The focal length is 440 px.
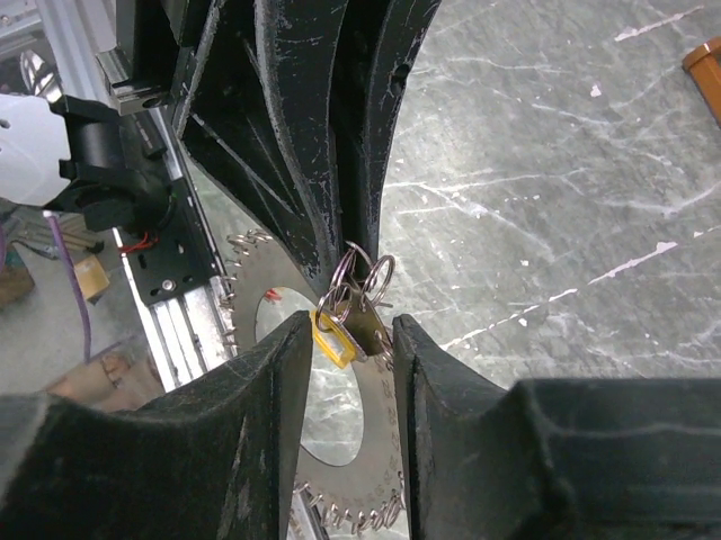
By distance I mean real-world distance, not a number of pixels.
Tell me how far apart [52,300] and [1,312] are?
15.3cm

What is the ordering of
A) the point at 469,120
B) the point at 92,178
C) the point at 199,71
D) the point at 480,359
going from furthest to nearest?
1. the point at 469,120
2. the point at 480,359
3. the point at 92,178
4. the point at 199,71

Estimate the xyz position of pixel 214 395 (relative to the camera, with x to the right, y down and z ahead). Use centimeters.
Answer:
(-2.9, 2.4, 8.2)

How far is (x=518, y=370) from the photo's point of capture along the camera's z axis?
1.413 ft

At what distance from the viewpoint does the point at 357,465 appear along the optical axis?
18.1 centimetres

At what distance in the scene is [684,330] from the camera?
0.432 metres

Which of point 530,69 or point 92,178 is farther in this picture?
point 530,69

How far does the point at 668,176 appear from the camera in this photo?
454 millimetres

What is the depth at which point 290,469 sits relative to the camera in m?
0.121

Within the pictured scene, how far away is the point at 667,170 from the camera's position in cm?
45.5

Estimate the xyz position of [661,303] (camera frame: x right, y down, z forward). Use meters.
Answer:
(0.291, 0.036, 0.436)

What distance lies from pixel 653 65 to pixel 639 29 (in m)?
0.044

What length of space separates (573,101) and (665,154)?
10.9cm

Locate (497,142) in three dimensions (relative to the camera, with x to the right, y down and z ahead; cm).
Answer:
(13.5, -13.1, 46.5)

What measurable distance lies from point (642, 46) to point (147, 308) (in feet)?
1.953

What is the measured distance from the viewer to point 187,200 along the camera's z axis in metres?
0.458

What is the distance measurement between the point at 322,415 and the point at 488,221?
256 millimetres

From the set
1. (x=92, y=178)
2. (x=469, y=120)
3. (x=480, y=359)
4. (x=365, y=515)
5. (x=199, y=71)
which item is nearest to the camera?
(x=199, y=71)

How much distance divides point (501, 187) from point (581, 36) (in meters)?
0.196

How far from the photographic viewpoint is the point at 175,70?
12.6cm

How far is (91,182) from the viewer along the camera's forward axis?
321mm

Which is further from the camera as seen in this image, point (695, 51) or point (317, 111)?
point (695, 51)

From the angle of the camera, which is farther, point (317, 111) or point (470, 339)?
point (470, 339)
